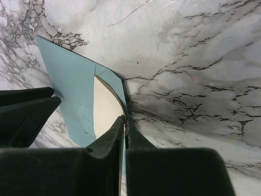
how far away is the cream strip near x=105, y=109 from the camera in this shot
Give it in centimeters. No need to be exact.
The cream strip near x=105, y=109 lies at roughly 18 cm from the camera.
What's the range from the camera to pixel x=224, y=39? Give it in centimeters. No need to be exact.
Looking through the camera, pixel x=224, y=39 is about 8 cm away.
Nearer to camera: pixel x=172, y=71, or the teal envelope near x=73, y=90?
Of pixel x=172, y=71 and the teal envelope near x=73, y=90, the one in front from the camera's view is pixel x=172, y=71.
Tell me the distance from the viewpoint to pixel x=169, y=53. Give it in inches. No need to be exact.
In this image, the depth of pixel x=169, y=53 is roughly 4 in.
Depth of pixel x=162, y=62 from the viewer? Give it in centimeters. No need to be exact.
The distance between the lens and pixel x=162, y=62 is 11 cm.
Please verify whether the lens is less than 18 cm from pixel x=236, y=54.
Yes.
